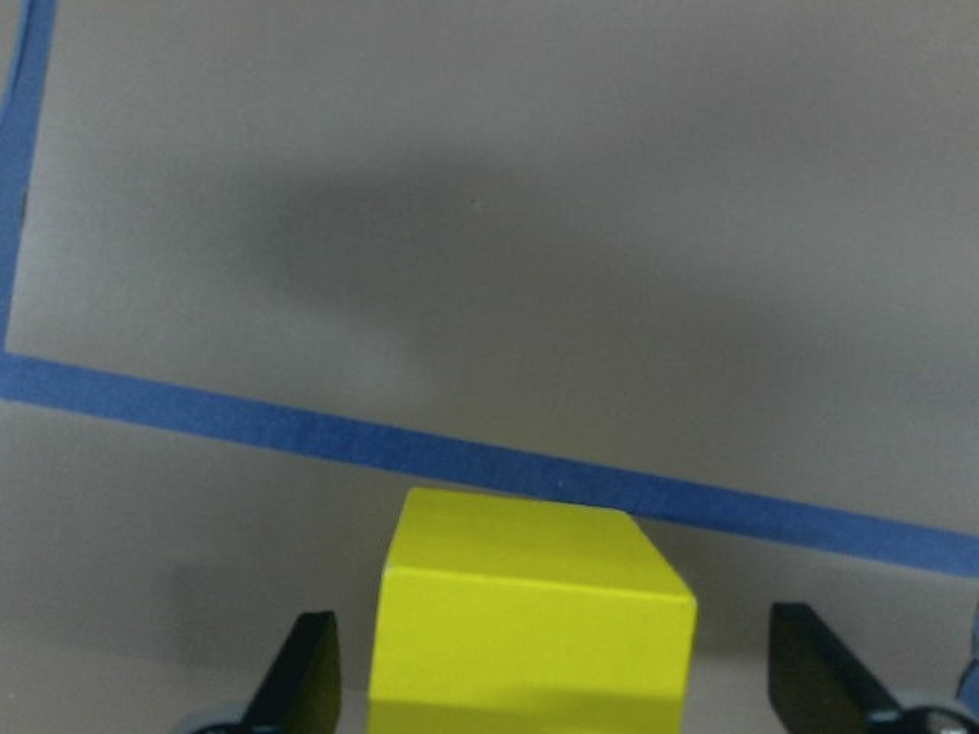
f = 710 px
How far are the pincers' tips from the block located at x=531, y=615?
I'd put it at 5.5 cm.
